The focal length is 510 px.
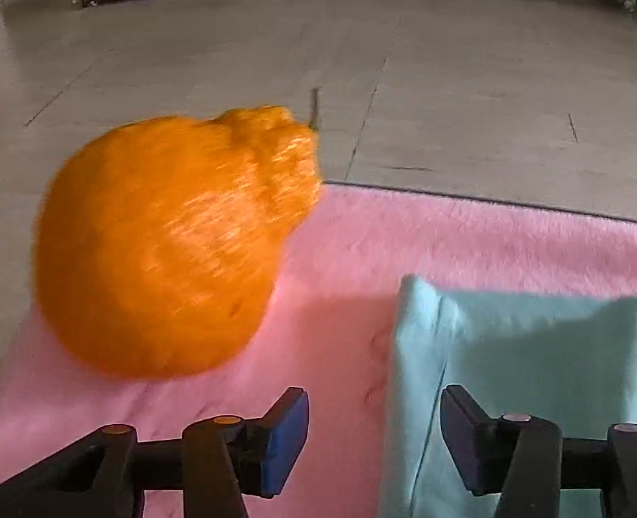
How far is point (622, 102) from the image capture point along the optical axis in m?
1.092

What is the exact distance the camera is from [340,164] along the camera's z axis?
3.142 feet

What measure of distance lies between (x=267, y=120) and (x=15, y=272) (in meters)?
0.846

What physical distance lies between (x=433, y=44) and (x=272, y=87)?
0.480 m

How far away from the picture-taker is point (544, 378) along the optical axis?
18.1cm

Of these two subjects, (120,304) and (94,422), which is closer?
(120,304)

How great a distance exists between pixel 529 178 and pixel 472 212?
2.398 ft

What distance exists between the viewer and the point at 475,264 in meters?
0.229

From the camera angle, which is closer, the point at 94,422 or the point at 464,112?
the point at 94,422

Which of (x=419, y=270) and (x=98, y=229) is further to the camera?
(x=419, y=270)

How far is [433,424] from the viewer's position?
0.172m

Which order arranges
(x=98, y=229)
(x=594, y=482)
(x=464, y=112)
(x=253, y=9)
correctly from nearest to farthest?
(x=594, y=482)
(x=98, y=229)
(x=464, y=112)
(x=253, y=9)

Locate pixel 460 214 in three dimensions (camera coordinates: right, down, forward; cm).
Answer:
(7.2, -2.3, 25.2)

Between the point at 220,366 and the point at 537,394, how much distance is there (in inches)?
4.98

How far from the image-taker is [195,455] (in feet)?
0.281

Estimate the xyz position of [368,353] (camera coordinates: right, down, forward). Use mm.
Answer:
(20, 38, 203)

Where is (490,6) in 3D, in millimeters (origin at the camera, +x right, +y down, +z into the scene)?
(564, -873, 1525)

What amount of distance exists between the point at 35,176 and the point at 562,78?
1.321 m

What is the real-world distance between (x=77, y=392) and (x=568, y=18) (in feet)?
6.015

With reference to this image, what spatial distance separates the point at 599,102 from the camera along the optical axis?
1.093 metres

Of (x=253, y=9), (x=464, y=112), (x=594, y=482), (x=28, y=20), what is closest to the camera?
(x=594, y=482)

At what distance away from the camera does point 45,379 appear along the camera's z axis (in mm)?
204

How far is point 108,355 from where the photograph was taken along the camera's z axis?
0.166m
